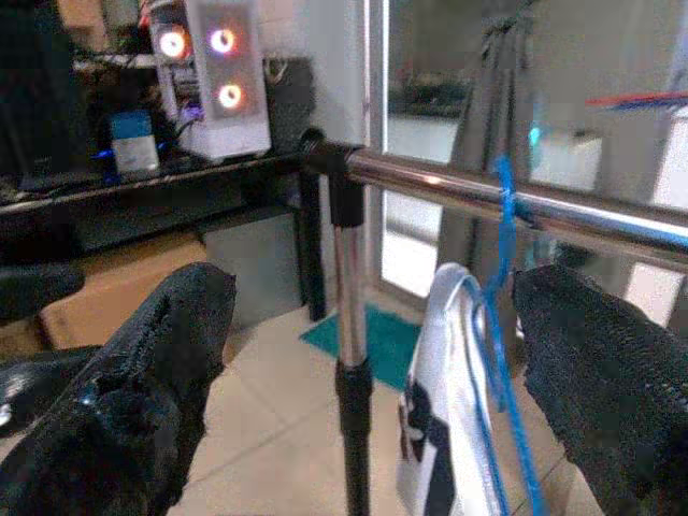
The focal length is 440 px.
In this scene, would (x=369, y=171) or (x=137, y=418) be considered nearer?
(x=137, y=418)

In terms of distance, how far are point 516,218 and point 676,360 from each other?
0.143 metres

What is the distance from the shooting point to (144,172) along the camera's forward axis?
120.6 cm

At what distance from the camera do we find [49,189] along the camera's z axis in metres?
1.054

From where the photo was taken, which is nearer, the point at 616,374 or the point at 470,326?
the point at 616,374

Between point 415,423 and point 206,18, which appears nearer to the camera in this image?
point 415,423

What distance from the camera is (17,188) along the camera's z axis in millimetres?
1002

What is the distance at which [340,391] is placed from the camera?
1.237 feet

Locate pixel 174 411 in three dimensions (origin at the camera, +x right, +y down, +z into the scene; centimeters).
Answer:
(-2.6, 2.4, 6.7)

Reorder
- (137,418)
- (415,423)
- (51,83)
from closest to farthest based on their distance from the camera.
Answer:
(137,418) → (415,423) → (51,83)

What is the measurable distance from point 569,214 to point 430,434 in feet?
0.838

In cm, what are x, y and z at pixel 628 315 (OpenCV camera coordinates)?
(4.8, 1.1, 7.3)

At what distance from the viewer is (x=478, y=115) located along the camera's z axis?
3.772 ft

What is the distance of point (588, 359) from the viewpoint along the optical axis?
7.4cm

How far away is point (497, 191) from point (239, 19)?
1216mm

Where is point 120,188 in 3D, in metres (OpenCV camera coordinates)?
(-0.564, -0.162, 1.117)

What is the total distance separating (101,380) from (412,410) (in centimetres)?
43.7

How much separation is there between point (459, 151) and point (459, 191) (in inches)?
40.93

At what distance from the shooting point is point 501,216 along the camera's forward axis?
0.685ft

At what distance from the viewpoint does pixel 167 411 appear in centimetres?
6.6

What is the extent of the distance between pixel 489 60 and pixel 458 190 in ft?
3.431

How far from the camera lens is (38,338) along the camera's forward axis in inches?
48.82

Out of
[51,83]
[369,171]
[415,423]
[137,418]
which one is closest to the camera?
[137,418]
